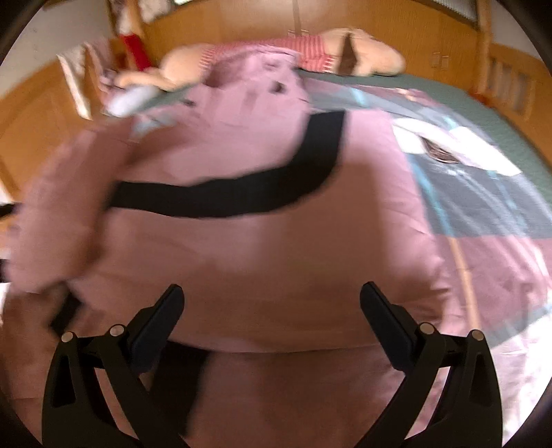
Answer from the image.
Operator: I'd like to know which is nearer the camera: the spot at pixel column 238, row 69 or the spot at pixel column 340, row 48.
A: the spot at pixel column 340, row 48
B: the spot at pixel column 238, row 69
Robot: B
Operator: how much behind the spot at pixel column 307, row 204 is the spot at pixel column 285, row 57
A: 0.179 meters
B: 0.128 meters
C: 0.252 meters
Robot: C
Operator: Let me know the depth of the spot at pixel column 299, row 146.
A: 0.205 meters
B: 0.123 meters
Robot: A
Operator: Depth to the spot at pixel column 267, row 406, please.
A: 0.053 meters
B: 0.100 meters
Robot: B
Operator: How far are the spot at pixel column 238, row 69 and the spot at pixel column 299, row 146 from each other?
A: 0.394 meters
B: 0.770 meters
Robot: A
